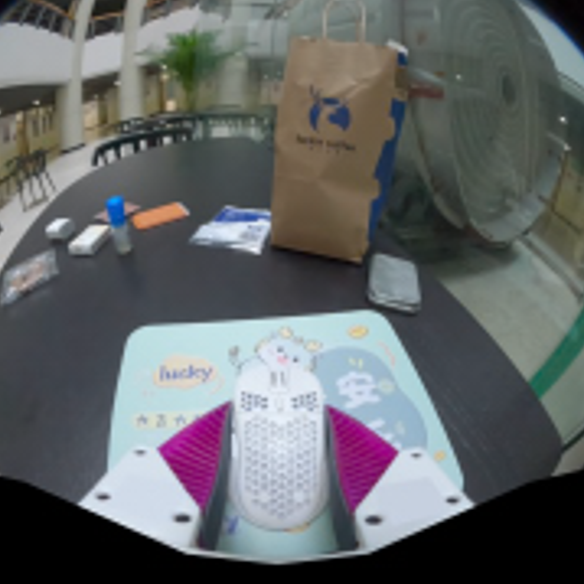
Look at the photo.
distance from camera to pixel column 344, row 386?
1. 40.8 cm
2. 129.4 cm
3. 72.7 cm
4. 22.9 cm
4
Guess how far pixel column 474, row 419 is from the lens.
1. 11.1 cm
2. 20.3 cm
2
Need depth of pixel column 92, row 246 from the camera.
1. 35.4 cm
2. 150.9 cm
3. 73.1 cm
1
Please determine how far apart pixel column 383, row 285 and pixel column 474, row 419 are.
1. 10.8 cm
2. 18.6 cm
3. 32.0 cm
2
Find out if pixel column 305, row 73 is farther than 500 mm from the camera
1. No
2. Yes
1
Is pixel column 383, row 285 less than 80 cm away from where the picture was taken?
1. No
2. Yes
2
